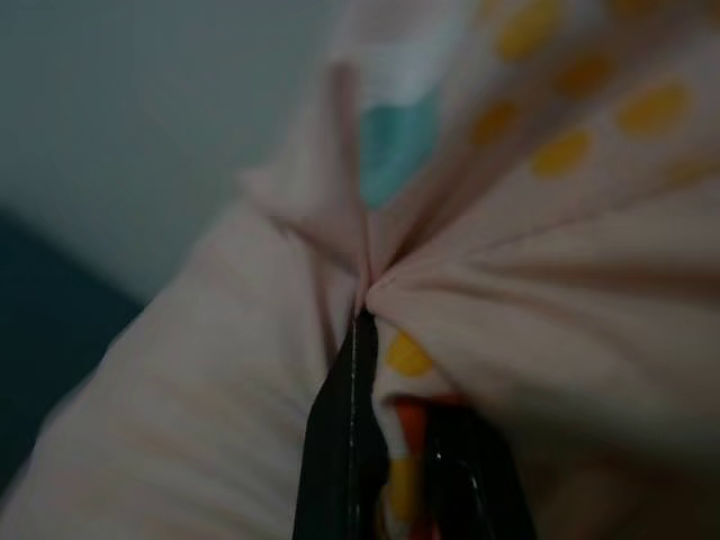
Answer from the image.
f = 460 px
> how far away is point column 386, row 263 from the camera in this shot
A: 2.3 cm
B: 9.3 cm
C: 4.6 cm
D: 18.6 cm
B
> I need to know: is point column 332, row 207 nearer the camera than point column 12, row 194 is?
A: Yes
B: No
A
> Tell me the distance between the camera and the case located at column 371, row 282.
A: 9.4 cm
B: 50.2 cm
C: 16.5 cm
D: 28.8 cm
A
> Between point column 239, row 290 and point column 259, row 475, which is at greater depth?
A: point column 239, row 290
B: point column 259, row 475
A
> Tell me the distance between the camera and point column 447, row 263.
A: 25.4 cm
B: 45.5 cm
C: 7.9 cm
D: 14.2 cm
C
> What distance is point column 440, row 214 from the camera at?
A: 5.5 cm
B: 8.3 cm
B
